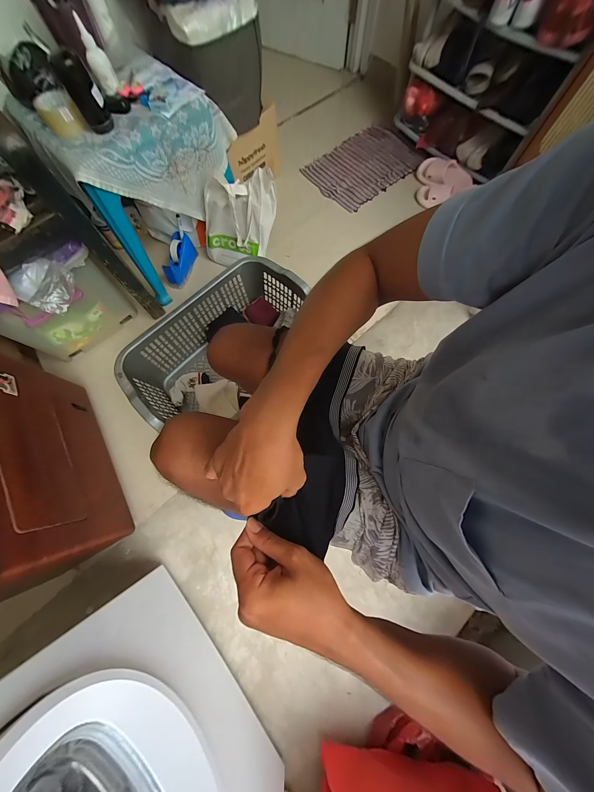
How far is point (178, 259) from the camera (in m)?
0.996
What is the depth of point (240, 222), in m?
0.909
